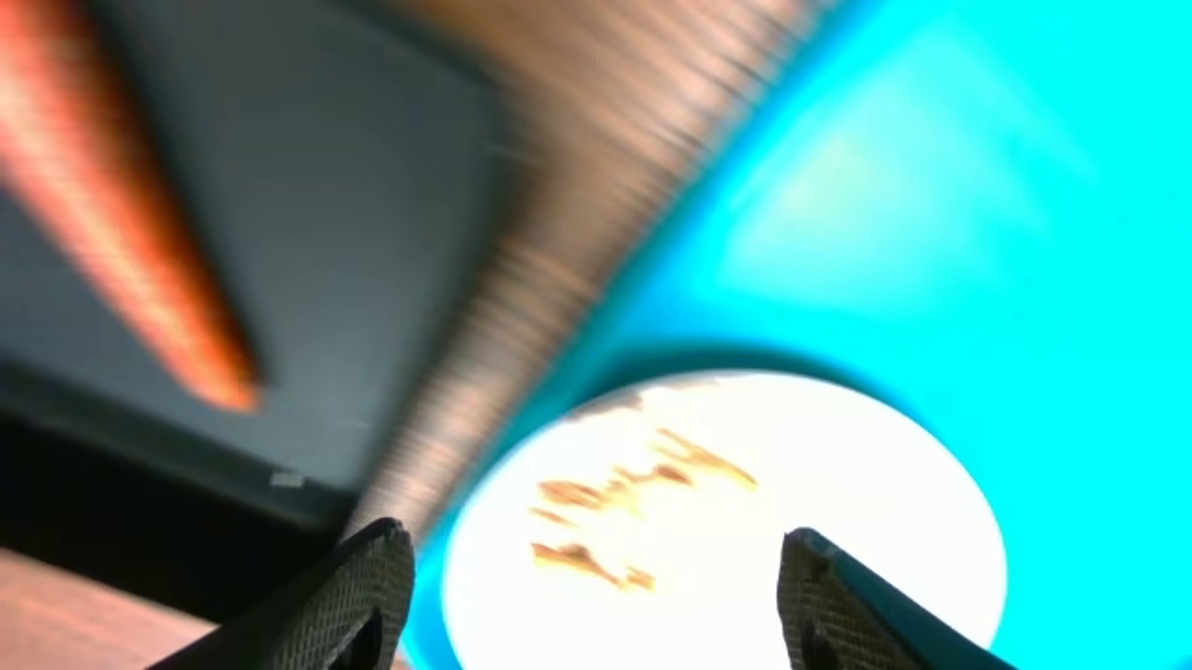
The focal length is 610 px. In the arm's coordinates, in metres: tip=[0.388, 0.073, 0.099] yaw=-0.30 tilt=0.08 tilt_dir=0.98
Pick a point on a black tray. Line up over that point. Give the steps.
Black tray: pixel (328, 120)
Spot straight below the gripper: (587, 325)
Error right in the picture ≈ -0.070 m
Error up in the picture ≈ 0.060 m
Picture right, in the arm's axes = (cos(yaw), sin(yaw)) = (cos(-0.30), sin(-0.30)) = (0.955, -0.296)
Picture up, in the arm's axes = (-sin(yaw), cos(yaw)) = (0.296, 0.955)
Move = error right · picture right + error up · picture up = -0.070 · (0.955, -0.296) + 0.060 · (0.296, 0.955) = (-0.049, 0.078) m
New position = tip + move = (0.388, 0.073) + (-0.049, 0.078) = (0.339, 0.151) m
Length of the move = √((-0.049)² + 0.078²) = 0.092 m
Lined up to begin with (within 0.02 m)? 0.092 ≥ 0.02, so no
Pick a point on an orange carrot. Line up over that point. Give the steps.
Orange carrot: pixel (77, 159)
Spot straight below the gripper: (587, 325)
Error right in the picture ≈ -0.128 m
Error up in the picture ≈ 0.051 m
Picture right, in the arm's axes = (cos(yaw), sin(yaw)) = (cos(-0.30), sin(-0.30)) = (0.955, -0.296)
Picture up, in the arm's axes = (-sin(yaw), cos(yaw)) = (0.296, 0.955)
Move = error right · picture right + error up · picture up = -0.128 · (0.955, -0.296) + 0.051 · (0.296, 0.955) = (-0.107, 0.087) m
New position = tip + move = (0.388, 0.073) + (-0.107, 0.087) = (0.281, 0.160) m
Length of the move = √((-0.107)² + 0.087²) = 0.138 m
Lined up to begin with (within 0.02 m)? 0.138 ≥ 0.02, so no
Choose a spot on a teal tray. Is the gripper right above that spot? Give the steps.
Teal tray: pixel (924, 242)
Spot straight below the gripper: (587, 325)
Error right in the picture ≈ 0.100 m
Error up in the picture ≈ 0.027 m
Picture right, in the arm's axes = (cos(yaw), sin(yaw)) = (cos(-0.30), sin(-0.30)) = (0.955, -0.296)
Picture up, in the arm's axes = (-sin(yaw), cos(yaw)) = (0.296, 0.955)
Move = error right · picture right + error up · picture up = 0.100 · (0.955, -0.296) + 0.027 · (0.296, 0.955) = (0.103, -0.004) m
New position = tip + move = (0.388, 0.073) + (0.103, -0.004) = (0.491, 0.069) m
Length of the move = √(0.103² + (-0.004)²) = 0.103 m
Lined up (within 0.02 m)? 0.103 ≥ 0.02, so no
